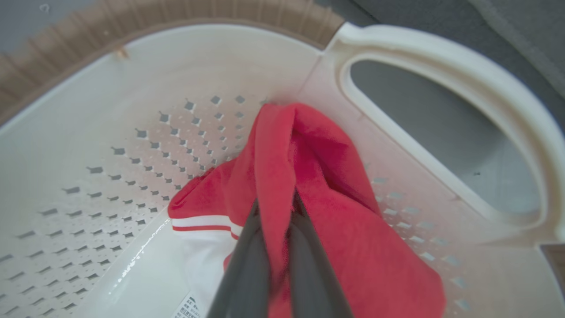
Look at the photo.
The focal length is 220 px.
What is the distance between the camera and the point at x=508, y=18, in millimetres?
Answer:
129 mm
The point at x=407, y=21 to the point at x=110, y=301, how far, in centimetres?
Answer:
34.0 cm
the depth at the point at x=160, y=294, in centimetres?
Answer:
18.0 cm
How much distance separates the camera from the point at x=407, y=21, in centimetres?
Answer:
17.1 cm
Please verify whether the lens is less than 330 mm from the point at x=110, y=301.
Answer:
yes
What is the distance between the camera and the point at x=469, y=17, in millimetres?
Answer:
142 mm
